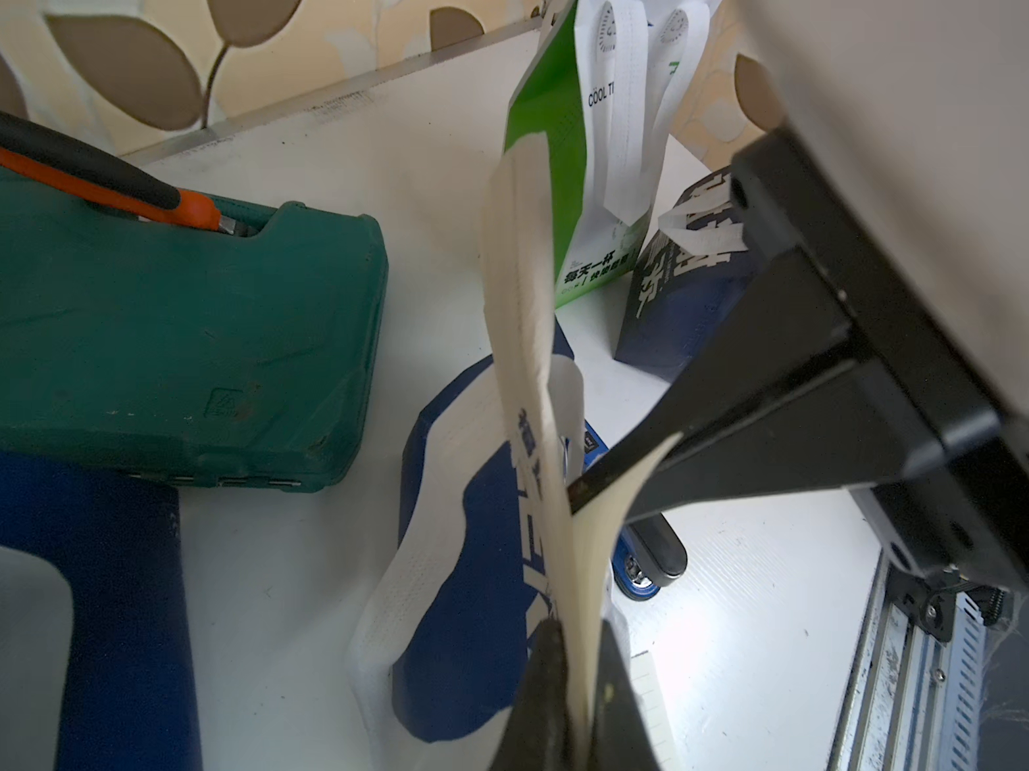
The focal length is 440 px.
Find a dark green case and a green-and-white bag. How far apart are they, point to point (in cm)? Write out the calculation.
Dark green case: at (159, 351), depth ~ 25.0 cm
Green-and-white bag: at (610, 72), depth ~ 26.8 cm
Offset across the image ~ 30.4 cm
Depth offset = 26.8 - 25.0 = 1.8 cm
Distance = sqrt(offset across the image**2 + depth offset**2) = sqrt(30.4**2 + 1.8**2) = 30.5 cm
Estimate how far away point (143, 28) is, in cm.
32.7
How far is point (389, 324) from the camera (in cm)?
36.6
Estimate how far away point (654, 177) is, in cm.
34.2
